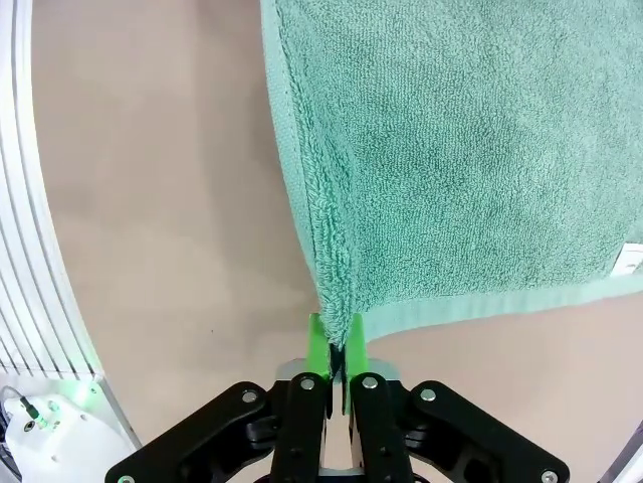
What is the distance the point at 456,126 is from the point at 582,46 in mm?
97

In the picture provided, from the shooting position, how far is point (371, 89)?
0.148 meters

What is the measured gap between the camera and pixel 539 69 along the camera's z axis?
148mm

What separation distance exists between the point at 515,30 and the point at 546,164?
74mm

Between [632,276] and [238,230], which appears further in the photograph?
[632,276]

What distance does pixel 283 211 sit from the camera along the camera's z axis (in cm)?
17.2

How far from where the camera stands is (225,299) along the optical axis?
18.8 centimetres

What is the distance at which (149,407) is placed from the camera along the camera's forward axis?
0.706ft

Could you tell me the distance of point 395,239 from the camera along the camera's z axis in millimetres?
178

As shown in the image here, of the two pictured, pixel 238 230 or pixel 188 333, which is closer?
pixel 238 230

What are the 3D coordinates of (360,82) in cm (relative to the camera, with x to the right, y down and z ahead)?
(1.6, -7.4, 14.7)

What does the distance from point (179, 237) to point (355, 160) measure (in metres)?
0.094

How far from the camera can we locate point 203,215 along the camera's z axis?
6.67 inches

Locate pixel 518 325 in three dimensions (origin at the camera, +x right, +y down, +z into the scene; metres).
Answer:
(0.130, 0.050, 0.215)

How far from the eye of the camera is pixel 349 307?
14.2cm

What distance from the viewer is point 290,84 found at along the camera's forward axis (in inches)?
5.06

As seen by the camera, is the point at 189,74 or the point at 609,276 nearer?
the point at 189,74

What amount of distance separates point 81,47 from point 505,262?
0.254 metres

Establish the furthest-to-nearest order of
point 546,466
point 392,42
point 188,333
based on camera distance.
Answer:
point 188,333 → point 392,42 → point 546,466

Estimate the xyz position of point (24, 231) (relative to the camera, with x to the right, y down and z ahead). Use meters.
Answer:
(-0.320, -0.020, 0.295)

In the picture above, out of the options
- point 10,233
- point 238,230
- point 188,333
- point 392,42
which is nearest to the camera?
point 392,42

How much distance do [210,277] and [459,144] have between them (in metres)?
0.141

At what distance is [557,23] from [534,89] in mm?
42
